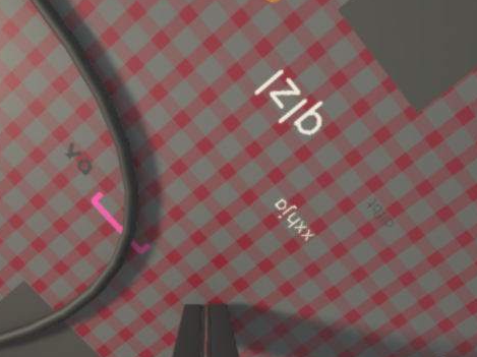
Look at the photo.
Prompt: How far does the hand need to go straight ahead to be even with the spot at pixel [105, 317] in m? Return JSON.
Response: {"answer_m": 0.007}

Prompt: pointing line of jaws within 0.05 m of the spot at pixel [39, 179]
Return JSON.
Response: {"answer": false}

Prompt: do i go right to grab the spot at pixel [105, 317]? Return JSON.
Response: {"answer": false}

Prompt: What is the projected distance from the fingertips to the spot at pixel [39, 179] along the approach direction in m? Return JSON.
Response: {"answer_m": 0.005}

